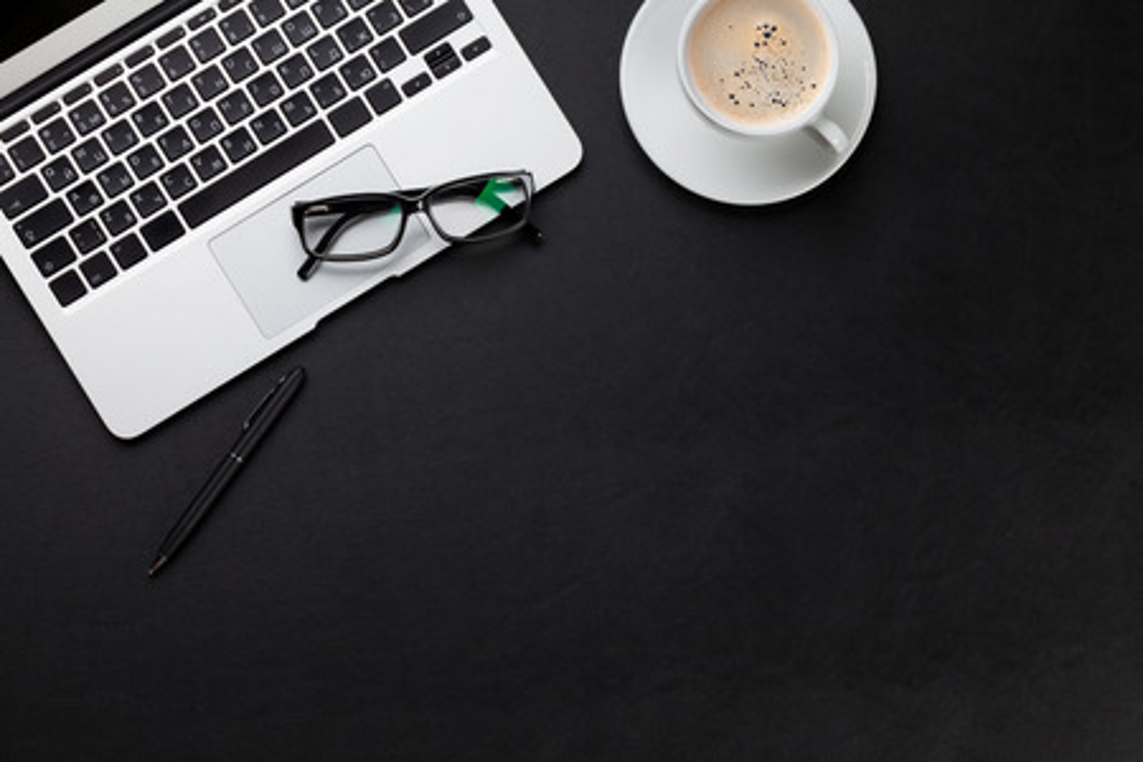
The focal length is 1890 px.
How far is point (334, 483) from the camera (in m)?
1.054
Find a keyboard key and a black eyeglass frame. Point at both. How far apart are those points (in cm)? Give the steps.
Keyboard key: pixel (257, 173), depth: about 103.1 cm
Black eyeglass frame: pixel (407, 209), depth: about 102.4 cm
Gap across the image: about 8.5 cm
Depth gap = 103.1 - 102.4 = 0.7 cm
Straight-line distance = sqrt(gap across the image^2 + depth gap^2) = sqrt(8.5^2 + 0.7^2) = 8.5 cm
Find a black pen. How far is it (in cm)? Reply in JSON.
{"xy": [229, 463], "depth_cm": 104.8}
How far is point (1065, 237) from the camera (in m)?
1.044
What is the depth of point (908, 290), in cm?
104.6
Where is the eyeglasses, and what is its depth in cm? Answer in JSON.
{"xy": [394, 209], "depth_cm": 103.0}
